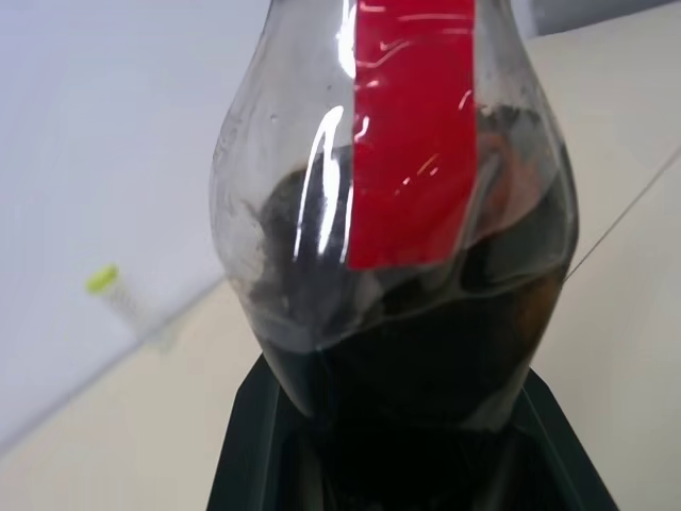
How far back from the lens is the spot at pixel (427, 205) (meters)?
0.071
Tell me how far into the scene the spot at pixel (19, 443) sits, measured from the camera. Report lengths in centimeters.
43.4
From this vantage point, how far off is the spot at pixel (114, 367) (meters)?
0.465
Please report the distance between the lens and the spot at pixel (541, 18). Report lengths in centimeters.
79.2
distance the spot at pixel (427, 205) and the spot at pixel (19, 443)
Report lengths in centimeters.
54.4
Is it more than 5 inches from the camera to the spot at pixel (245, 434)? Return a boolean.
False
